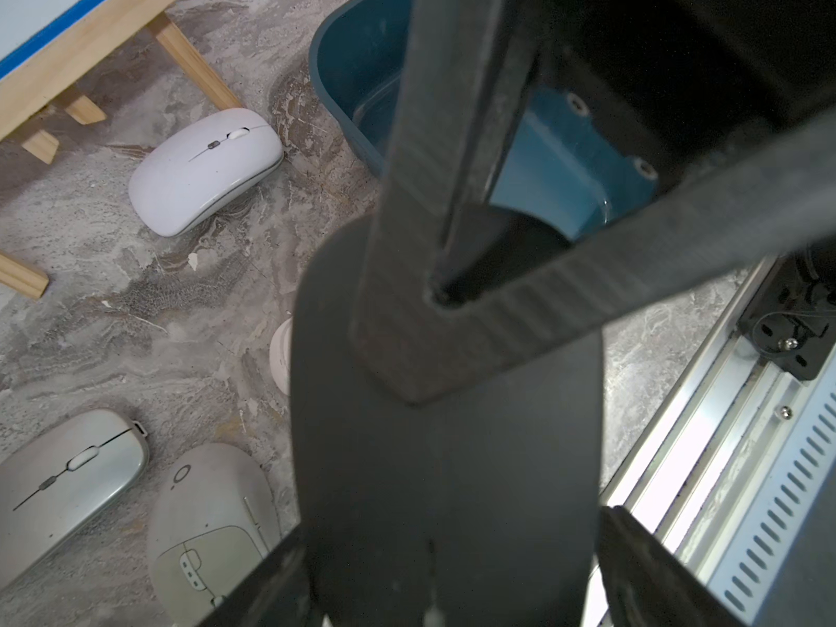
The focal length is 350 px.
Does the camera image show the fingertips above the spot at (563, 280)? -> No.
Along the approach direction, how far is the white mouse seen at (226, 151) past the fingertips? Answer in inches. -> 8 in.
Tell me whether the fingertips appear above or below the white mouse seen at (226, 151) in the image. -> Below.
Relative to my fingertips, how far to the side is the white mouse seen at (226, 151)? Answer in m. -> 0.17 m to the left.
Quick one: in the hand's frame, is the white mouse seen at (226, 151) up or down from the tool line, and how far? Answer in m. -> 0.08 m up.
